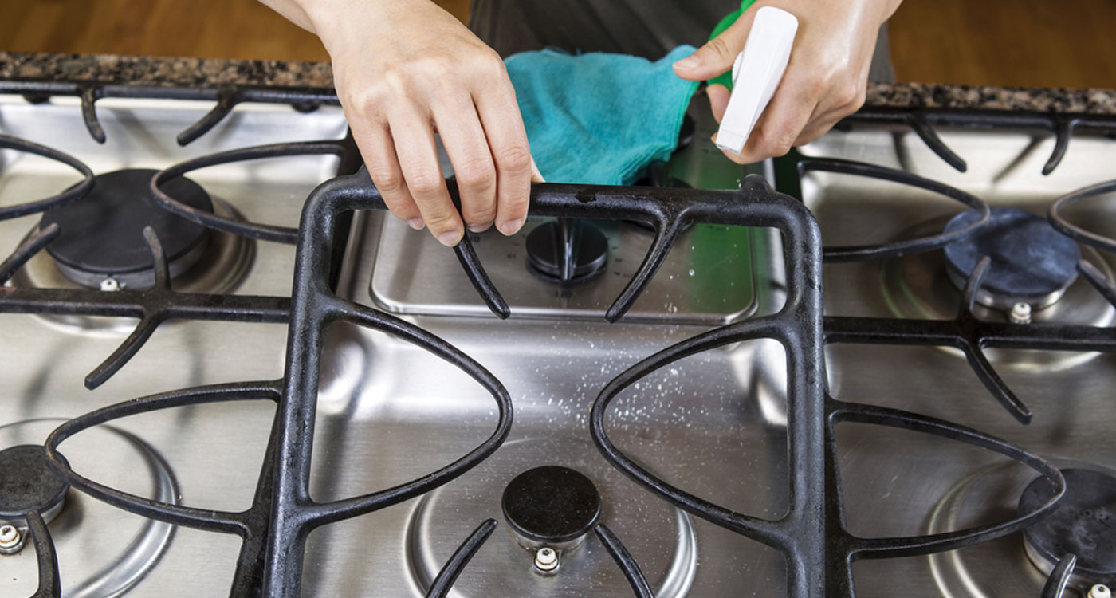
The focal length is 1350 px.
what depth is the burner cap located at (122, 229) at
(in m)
0.857 m
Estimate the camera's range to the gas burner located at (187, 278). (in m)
0.856 m
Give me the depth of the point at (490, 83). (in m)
0.712 m
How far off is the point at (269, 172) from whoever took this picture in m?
0.933 m
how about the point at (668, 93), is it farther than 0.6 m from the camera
Yes
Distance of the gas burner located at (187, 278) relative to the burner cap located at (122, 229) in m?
0.053 m
